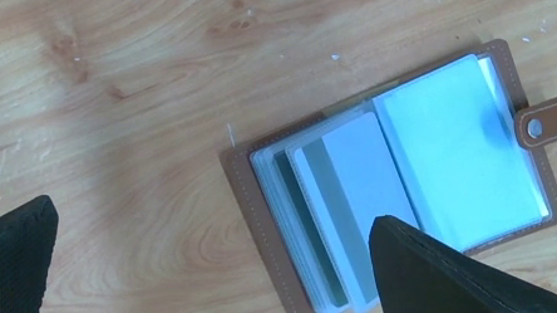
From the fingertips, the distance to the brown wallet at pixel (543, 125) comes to 20 centimeters.
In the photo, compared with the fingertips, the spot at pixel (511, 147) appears higher.
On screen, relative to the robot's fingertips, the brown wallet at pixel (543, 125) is higher.
